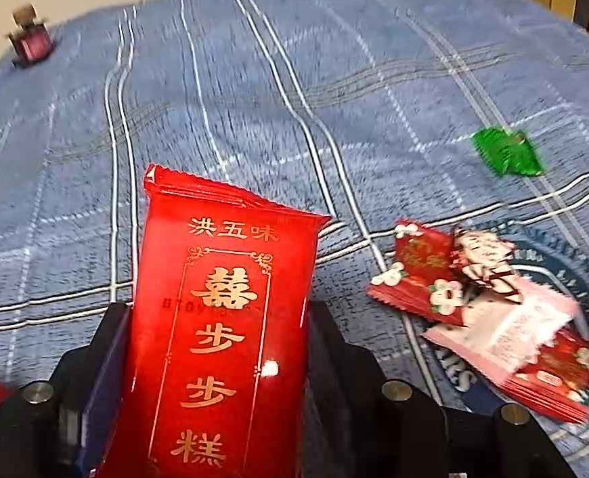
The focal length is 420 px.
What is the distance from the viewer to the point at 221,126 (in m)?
0.295

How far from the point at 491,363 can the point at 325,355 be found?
0.370ft

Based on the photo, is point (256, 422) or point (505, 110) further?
point (505, 110)

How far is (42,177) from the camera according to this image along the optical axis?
0.992ft

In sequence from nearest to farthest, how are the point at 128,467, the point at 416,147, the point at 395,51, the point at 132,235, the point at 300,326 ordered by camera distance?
the point at 128,467 → the point at 300,326 → the point at 132,235 → the point at 416,147 → the point at 395,51

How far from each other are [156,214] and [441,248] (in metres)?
0.164

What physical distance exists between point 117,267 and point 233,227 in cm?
15.2

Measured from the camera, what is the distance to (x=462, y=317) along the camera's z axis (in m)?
0.195

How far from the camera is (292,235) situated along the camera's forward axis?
12.9cm

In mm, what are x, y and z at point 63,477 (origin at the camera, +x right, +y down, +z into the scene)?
(-40, 46, 60)

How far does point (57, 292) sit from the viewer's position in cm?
23.3

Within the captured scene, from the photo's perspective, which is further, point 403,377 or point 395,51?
point 395,51

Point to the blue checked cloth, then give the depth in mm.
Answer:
(236,112), 309 mm

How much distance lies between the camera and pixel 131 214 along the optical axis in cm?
27.4

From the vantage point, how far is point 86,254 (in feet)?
0.827

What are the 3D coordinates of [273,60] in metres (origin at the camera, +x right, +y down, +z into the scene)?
(-0.016, -0.166, 0.365)

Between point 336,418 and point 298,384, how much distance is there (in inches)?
1.01

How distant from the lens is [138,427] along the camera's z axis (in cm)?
9.2
